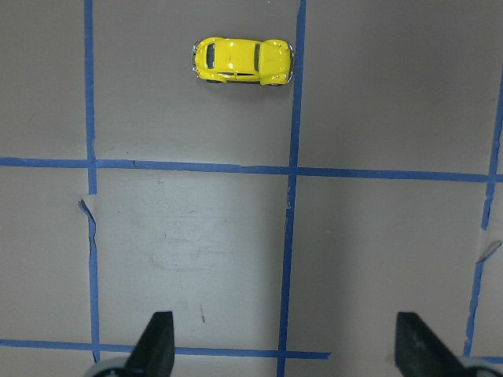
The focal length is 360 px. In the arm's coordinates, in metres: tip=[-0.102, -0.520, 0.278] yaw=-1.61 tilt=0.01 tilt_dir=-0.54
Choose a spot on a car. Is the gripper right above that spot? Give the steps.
Car: at (221, 59)
Where the gripper would land: (263, 212)
Offset right in the image ≈ -0.045 m
Offset up in the image ≈ 0.174 m
Image right, in the arm's axes = (cos(yaw), sin(yaw)) = (cos(-1.61), sin(-1.61)) = (-0.039, -0.999)
Image up, in the arm's axes = (-sin(yaw), cos(yaw)) = (0.999, -0.039)
Move = offset right × image right + offset up × image up = -0.045 × (-0.039, -0.999) + 0.174 × (0.999, -0.039) = (0.176, 0.038) m
Target = tip + move = (-0.102, -0.520) + (0.176, 0.038) = (0.074, -0.482) m
Length of the move = √(0.176² + 0.038²) = 0.180 m
Lined up (within 0.02 m)? 0.180 ≥ 0.02, so no
